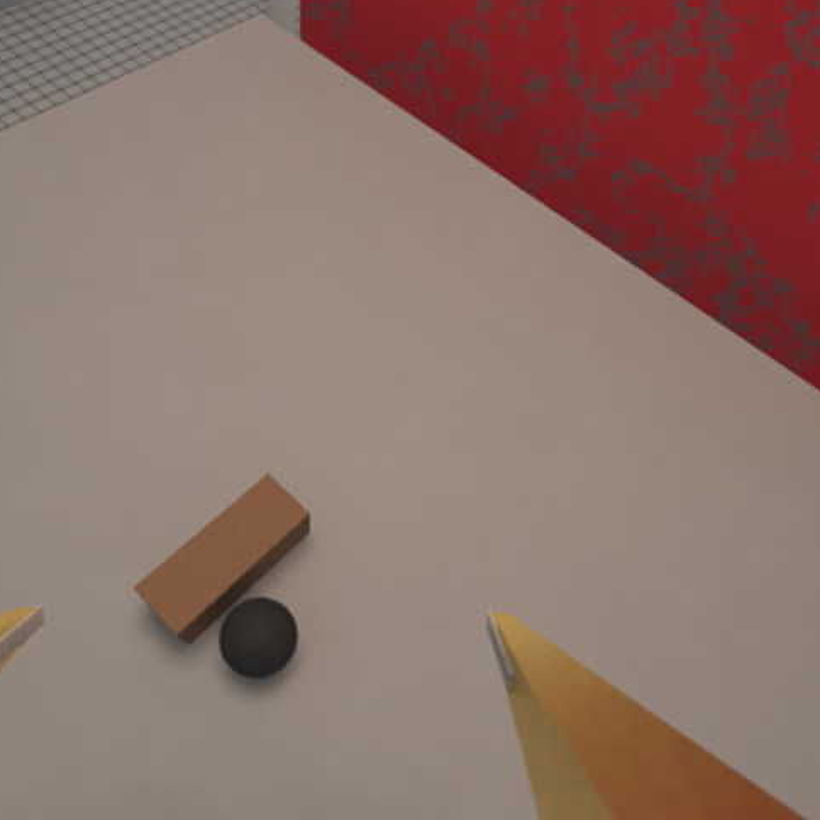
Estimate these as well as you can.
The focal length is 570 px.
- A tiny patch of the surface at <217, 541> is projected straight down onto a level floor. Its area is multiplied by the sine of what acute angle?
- 90 degrees.
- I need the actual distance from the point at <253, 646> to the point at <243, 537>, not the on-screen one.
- 2.4 in.
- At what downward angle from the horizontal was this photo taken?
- 58 degrees.
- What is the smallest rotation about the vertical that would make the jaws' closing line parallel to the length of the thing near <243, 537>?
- 48 degrees.
